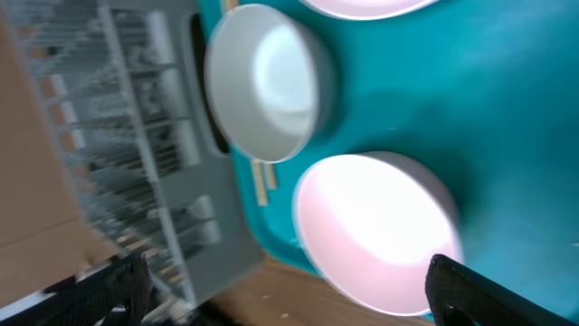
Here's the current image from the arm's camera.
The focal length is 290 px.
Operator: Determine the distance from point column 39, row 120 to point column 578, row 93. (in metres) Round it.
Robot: Close to 0.97 metres.
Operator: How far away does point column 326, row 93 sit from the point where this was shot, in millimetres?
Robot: Point column 326, row 93 sits about 207 millimetres away.
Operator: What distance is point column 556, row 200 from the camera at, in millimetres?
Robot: It's about 162 millimetres away.
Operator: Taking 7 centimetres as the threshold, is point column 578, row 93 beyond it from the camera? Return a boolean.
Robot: true
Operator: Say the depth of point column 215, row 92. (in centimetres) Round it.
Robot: 26 centimetres.
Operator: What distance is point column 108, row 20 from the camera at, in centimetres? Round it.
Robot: The depth is 25 centimetres.
